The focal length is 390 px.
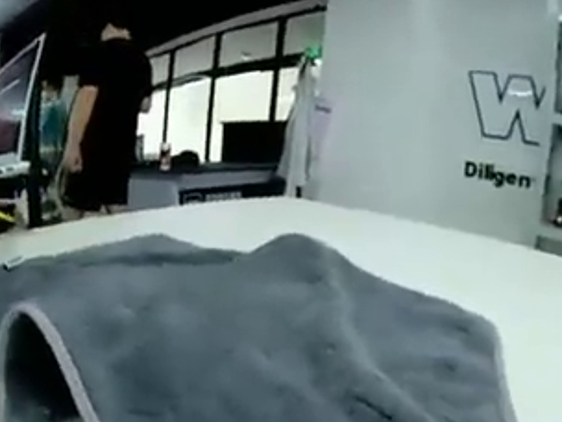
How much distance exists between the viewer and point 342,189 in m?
2.877

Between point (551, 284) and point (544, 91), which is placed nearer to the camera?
point (551, 284)

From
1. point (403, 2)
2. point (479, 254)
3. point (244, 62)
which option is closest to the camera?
point (479, 254)

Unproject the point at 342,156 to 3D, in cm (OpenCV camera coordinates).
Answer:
(44.6, -41.0, 285.5)

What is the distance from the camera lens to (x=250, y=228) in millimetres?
724

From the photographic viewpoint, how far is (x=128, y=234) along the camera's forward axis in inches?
25.75

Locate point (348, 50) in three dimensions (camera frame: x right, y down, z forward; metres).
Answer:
(0.464, -1.220, 2.743)

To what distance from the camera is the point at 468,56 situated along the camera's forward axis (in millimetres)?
2329

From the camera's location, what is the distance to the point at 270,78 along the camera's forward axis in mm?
4228

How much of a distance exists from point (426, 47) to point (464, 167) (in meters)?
0.902

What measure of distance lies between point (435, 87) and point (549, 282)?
90.24 inches

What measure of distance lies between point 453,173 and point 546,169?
3.042 ft

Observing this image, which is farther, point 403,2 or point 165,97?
point 165,97

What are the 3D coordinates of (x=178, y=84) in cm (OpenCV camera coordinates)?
(-149.0, -187.8, 535.8)

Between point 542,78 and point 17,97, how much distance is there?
2.653 metres

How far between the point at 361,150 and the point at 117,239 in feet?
7.773

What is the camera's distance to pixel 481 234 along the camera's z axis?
2366mm

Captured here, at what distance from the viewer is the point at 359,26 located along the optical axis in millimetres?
2673

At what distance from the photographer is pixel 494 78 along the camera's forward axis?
2.243 meters

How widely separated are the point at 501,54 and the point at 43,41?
257.3 centimetres

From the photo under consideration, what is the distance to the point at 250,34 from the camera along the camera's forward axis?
14.352 ft

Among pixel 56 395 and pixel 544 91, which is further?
pixel 544 91

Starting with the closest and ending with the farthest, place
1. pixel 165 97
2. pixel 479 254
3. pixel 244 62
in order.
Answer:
pixel 479 254, pixel 244 62, pixel 165 97
